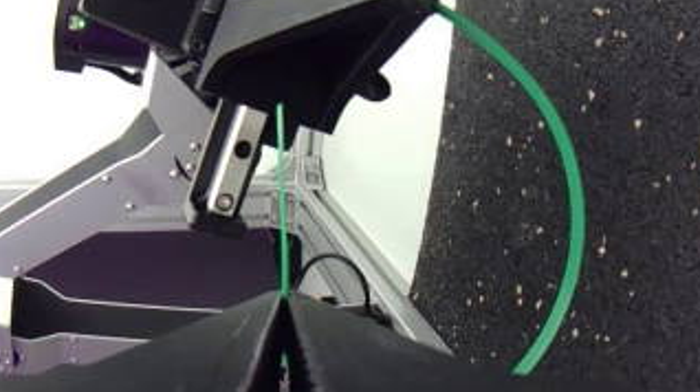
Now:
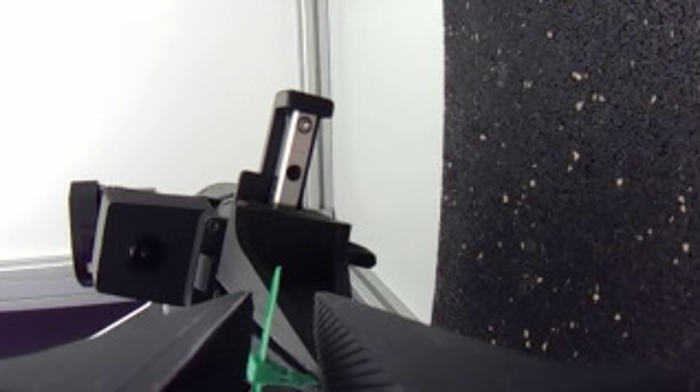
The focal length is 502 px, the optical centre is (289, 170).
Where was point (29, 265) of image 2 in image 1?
[5, 185]
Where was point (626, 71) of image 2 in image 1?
[652, 7]
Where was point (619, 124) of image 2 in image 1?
[641, 62]
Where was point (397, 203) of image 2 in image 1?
[389, 150]
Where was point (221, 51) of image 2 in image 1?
out of view
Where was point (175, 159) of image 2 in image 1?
hidden
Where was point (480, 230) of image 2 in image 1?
[479, 175]
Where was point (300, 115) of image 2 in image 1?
moved
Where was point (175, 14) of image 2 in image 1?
out of view
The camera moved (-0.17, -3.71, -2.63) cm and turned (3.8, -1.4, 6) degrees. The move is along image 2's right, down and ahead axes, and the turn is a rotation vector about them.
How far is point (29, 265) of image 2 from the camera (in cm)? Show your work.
Same point in image 1: (5, 185)
Lens distortion: too large to triangulate
Estimated depth ≈ 72.8 cm
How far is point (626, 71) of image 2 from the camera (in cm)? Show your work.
Same point in image 1: (652, 7)
Lens distortion: too large to triangulate
Estimated depth ≈ 23.1 cm
